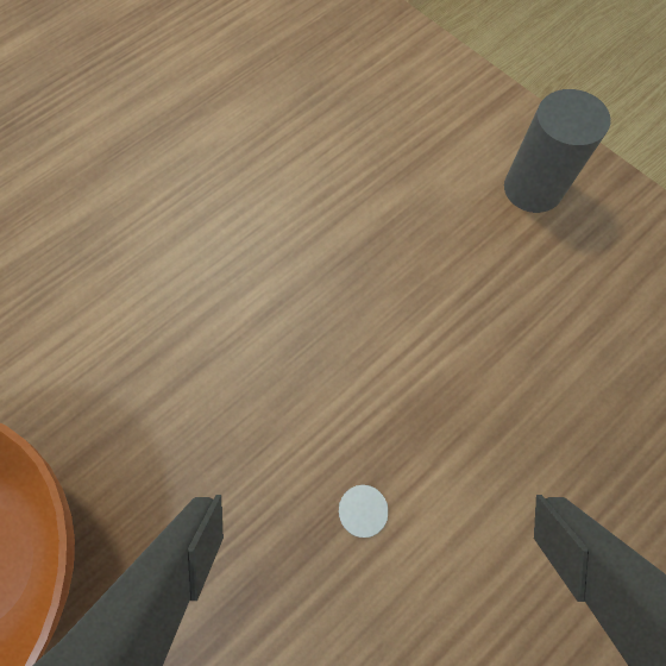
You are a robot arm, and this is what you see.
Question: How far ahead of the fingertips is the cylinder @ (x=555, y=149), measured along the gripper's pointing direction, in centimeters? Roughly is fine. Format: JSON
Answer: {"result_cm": 13}

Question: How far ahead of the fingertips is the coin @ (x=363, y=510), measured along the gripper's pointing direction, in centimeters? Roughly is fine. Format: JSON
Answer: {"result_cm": 10}

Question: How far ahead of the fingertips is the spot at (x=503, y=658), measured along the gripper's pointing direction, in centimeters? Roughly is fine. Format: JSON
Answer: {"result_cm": 7}

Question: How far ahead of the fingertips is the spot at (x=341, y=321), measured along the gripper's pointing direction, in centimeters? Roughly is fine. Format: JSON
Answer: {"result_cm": 14}

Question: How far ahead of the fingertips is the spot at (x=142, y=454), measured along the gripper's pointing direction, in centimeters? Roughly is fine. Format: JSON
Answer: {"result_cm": 11}

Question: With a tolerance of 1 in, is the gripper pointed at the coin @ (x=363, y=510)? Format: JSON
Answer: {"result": false}

